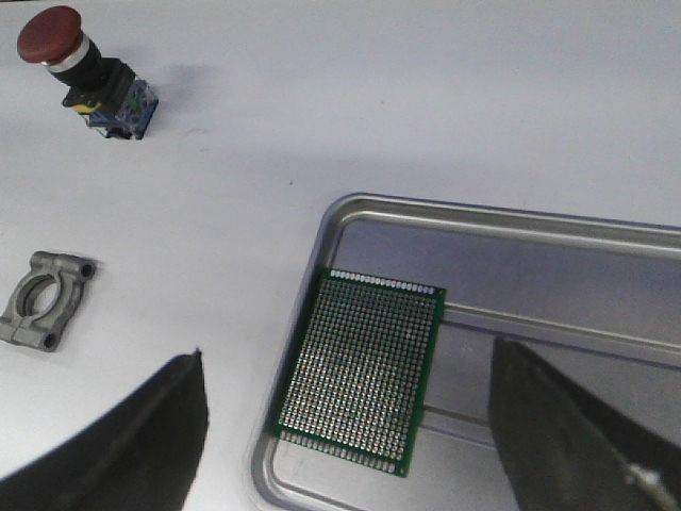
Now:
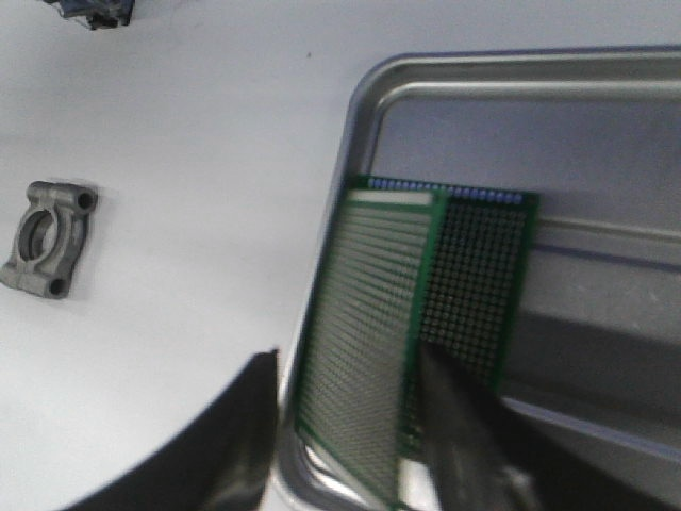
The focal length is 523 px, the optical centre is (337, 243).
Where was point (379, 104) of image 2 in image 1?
[341, 222]
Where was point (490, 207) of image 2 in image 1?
[413, 294]
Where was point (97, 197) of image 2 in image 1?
[95, 269]
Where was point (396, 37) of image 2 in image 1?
[354, 181]
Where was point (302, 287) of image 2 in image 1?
[275, 346]
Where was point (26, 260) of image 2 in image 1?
[22, 316]
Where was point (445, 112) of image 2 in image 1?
[386, 232]
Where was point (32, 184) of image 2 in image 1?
[36, 253]
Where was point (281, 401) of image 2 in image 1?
[255, 430]
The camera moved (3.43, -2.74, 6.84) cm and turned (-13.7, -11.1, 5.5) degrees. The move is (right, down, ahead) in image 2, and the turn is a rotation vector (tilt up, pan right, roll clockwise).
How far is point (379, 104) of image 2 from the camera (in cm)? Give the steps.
Match in image 1: (341, 222)
Lens distortion: small
Corrected for the turn = (341, 222) rotated by (13.7, 11.1, -5.5) degrees = (438, 86)
Disparity in x = 438 − 379 = 59 px
Pixels from centre = 438 − 337 = 101 px
Depth = (focal length × move right − pixels from centre × move ahead) / disparity = (523 × 3.43 − 101 × 6.84) / 59 = (1793.89 − 690.84) / 59 = 1103.05 / 59 = 18.7 cm
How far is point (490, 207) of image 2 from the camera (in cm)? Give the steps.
Match in image 1: (413, 294)
Lens distortion: small
Corrected for the turn = (413, 294) rotated by (13.7, 11.1, -5.5) degrees = (521, 154)
Disparity in y = 154 − 207 = -53 px
Pixels from centre = 154 − 243 = -89 px
Depth = (focal length × move down − pixels from centre × move ahead) / disparity = (523 × (-2.74) − (-89) × 6.84) / (-53) = (-1433.02 − (-608.76)) / (-53) = -824.26 / (-53) = 15.6 cm
